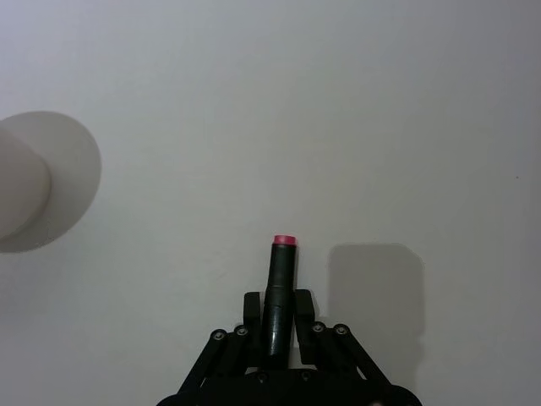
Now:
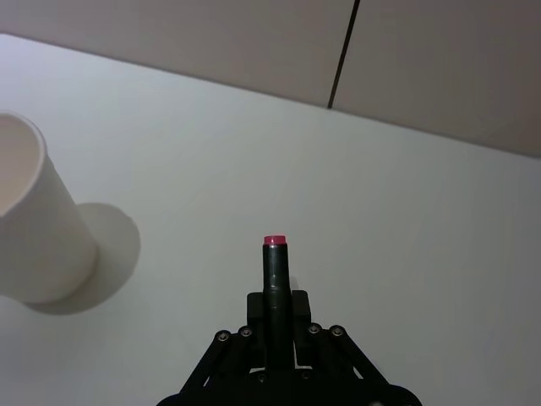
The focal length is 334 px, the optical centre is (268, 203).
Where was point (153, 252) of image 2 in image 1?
[117, 173]
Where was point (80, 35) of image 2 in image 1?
out of view
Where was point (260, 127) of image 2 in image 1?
out of view
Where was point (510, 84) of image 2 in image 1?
out of view
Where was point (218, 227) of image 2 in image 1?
[197, 138]
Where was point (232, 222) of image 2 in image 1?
[214, 129]
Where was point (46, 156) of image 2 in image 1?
out of view
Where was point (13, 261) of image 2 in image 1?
out of view
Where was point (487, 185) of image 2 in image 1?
out of view
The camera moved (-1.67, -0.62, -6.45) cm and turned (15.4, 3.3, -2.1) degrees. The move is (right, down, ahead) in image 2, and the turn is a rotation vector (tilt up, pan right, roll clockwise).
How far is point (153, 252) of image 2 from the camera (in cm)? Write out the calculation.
Match in image 1: (117, 173)
Lens distortion: small
Corrected for the turn = (117, 173) rotated by (-15.4, -3.3, 2.1) degrees = (91, 258)
Parallax in x = 91 - 153 = -62 px
Pixels from centre = 91 - 268 = -177 px
Depth = (focal length × move right - pixels from centre × move ahead) / parallax = (334 × (-1.67) - (-177) × (-6.45)) / (-62) = (-557.78 - 1141.65) / (-62) = -1699.43 / (-62) = 27.4 cm
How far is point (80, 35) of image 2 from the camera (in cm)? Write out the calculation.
Match in image 1: out of view, so can't triangulate
Estimated depth ≈ 38.1 cm
